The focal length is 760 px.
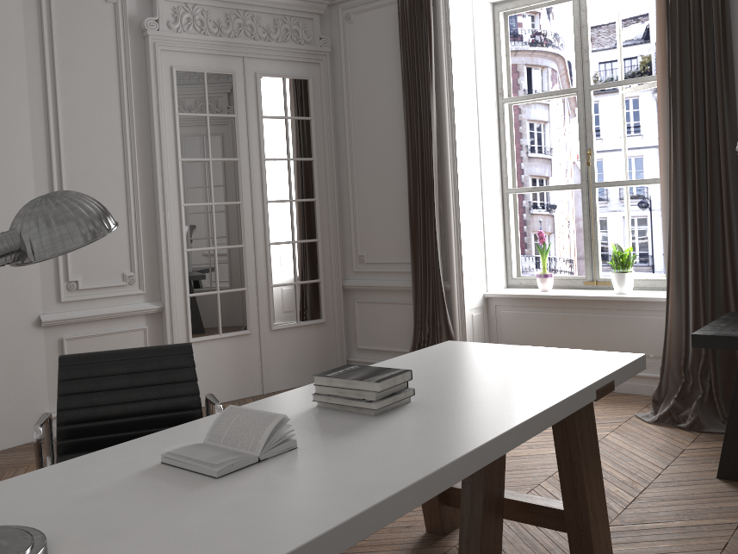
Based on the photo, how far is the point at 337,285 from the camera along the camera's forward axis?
636 cm

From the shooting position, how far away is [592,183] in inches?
228

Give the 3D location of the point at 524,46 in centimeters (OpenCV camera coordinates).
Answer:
(181, -269, 880)

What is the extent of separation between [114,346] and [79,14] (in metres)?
2.31

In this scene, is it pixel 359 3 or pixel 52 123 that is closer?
pixel 52 123

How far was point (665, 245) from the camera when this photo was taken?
15.7 feet

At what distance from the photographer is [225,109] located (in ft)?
18.7

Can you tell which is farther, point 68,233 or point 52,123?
point 52,123

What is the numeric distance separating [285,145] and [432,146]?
1197 mm

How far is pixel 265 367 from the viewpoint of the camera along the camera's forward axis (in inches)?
236

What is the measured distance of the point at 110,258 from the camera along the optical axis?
17.3 ft

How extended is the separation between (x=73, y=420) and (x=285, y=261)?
351 centimetres

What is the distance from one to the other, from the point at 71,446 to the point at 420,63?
4.03m

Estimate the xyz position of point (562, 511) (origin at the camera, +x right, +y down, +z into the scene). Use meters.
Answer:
(0.72, 0.87, 2.93)

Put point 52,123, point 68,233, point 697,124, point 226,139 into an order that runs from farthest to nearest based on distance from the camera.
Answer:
point 226,139, point 52,123, point 697,124, point 68,233

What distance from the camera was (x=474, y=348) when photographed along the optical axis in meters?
3.37

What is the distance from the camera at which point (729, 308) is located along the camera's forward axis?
461 cm

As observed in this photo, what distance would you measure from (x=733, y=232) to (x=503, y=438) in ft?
10.1

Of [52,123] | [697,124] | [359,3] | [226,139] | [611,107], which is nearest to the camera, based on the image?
[697,124]

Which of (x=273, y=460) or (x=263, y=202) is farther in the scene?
(x=263, y=202)

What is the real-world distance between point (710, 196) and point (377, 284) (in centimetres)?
262

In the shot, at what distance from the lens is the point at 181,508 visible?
1.66 meters

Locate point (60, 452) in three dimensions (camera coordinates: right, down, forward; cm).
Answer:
(-107, 61, 265)
